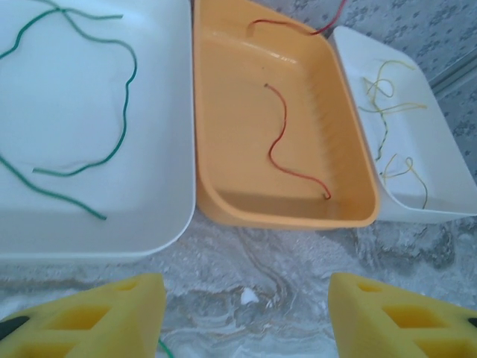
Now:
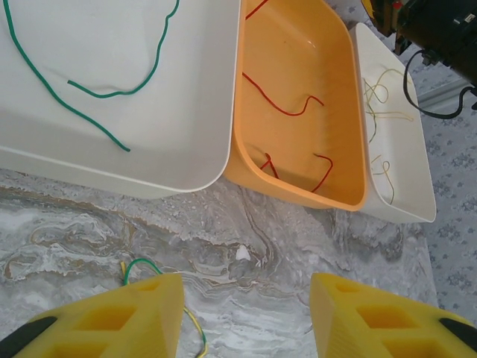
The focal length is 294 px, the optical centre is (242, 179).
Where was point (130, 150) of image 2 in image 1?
[106, 218]
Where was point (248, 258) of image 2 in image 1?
[256, 300]
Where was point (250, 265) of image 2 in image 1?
[260, 307]
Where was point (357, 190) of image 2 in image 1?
[368, 200]
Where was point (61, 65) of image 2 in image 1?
[33, 154]
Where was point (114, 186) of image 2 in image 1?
[84, 260]
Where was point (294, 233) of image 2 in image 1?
[308, 261]
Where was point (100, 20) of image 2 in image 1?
[67, 104]
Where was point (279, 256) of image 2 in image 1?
[293, 291]
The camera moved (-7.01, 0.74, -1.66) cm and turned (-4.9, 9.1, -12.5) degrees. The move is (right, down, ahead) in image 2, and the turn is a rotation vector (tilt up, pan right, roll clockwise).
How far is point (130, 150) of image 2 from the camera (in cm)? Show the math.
Same point in image 1: (106, 218)
Lens distortion: small
With the camera's turn undone = (106, 218) rotated by (4.9, -9.1, 12.5) degrees = (42, 157)
Disparity in x = 42 - 130 = -88 px
Pixels from centre = 42 - 242 = -200 px
Depth = (focal length * move right - pixels from centre * move ahead) / disparity = (294 * (-7.01) - (-200) * (-1.66)) / (-88) = (-2060.94 - 332) / (-88) = -2392.94 / (-88) = 27.2 cm
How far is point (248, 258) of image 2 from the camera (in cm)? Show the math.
Same point in image 1: (256, 300)
Lens distortion: small
With the camera's turn undone = (256, 300) rotated by (4.9, -9.1, 12.5) degrees = (186, 268)
Disparity in x = 186 - 248 = -62 px
Pixels from centre = 186 - 242 = -56 px
Depth = (focal length * move right - pixels from centre * move ahead) / disparity = (294 * (-7.01) - (-56) * (-1.66)) / (-62) = (-2060.94 - 92.96) / (-62) = -2153.9 / (-62) = 34.7 cm
